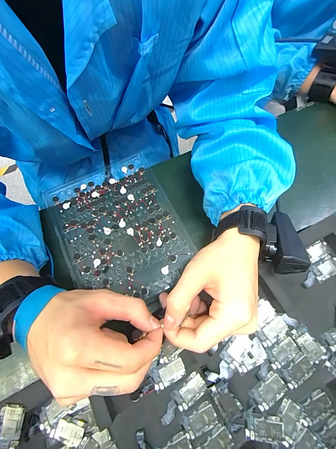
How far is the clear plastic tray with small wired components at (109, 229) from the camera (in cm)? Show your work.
Edges: (84, 177), (148, 303)
Real size ≈ 20.7 cm
Size in pixels = √((148 - 84)² + (303 - 177)²) = 141 px
Focal length ≈ 210 px
Distance from the camera = focal length · real size / size in pixels = 210 · 20.7 / 141 = 30.8 cm
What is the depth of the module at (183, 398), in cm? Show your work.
Edges: (161, 421), (204, 380)
Real size ≈ 6.5 cm
Size in pixels = √((204 - 161)² + (421 - 380)²) = 59 px
Distance from the camera = focal length · real size / size in pixels = 210 · 6.5 / 59 = 23.1 cm
